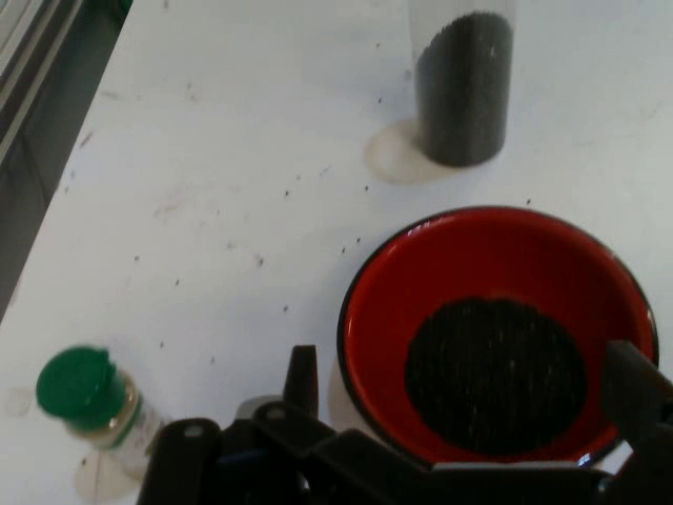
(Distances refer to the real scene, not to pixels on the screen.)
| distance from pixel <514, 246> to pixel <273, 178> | 20 centimetres |
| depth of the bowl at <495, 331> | 37 centimetres |
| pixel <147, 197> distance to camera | 50 centimetres |
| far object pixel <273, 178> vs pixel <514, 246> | Pixel <273, 178> |
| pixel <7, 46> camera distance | 68 centimetres |
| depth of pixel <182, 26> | 63 centimetres |
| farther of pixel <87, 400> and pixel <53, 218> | Pixel <53, 218> |
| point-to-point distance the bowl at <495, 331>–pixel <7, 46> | 60 centimetres |
